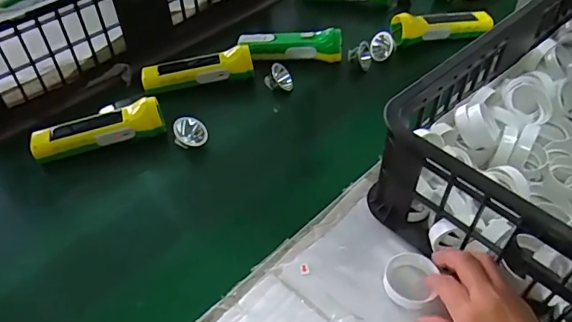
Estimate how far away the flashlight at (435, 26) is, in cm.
74.8
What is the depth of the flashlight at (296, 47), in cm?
72.1
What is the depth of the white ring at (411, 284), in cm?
44.6
